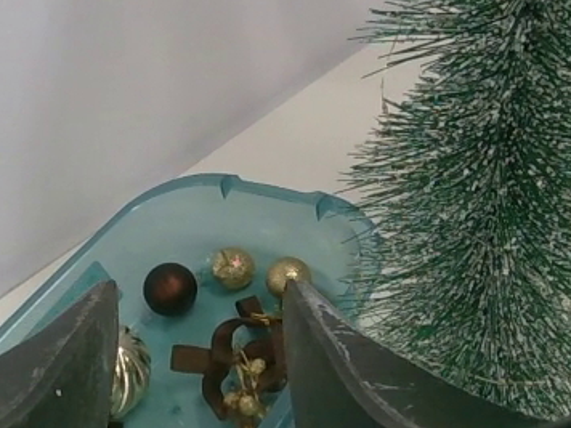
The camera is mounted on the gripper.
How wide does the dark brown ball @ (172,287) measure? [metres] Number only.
0.046
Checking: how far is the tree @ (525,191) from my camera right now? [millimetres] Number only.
201
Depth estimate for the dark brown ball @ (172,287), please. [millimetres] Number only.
540
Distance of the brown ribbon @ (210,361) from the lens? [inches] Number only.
18.8
